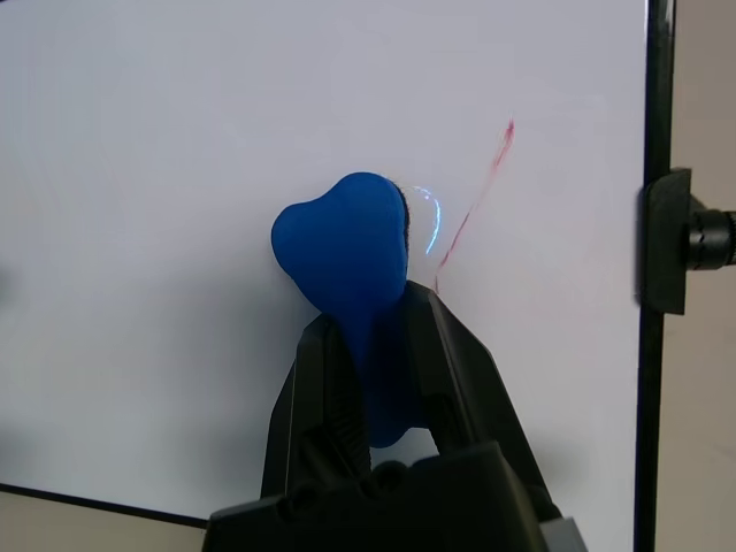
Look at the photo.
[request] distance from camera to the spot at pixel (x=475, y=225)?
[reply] Around 15.5 cm
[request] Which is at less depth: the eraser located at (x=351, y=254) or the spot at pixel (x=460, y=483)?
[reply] The spot at pixel (x=460, y=483)
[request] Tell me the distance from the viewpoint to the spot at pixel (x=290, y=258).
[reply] Around 12.3 cm
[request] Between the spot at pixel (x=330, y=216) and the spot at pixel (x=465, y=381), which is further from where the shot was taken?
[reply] The spot at pixel (x=330, y=216)
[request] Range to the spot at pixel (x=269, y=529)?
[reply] Around 6.7 cm
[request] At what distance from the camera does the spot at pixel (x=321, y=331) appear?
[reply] Around 11.7 cm
